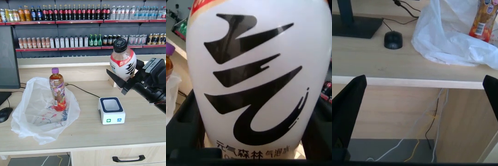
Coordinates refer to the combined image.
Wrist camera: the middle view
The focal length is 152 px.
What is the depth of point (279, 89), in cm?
6.1
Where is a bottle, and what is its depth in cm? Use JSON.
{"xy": [258, 78], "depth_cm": 5.9}
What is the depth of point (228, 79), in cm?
6.0
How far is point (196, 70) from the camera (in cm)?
6.6
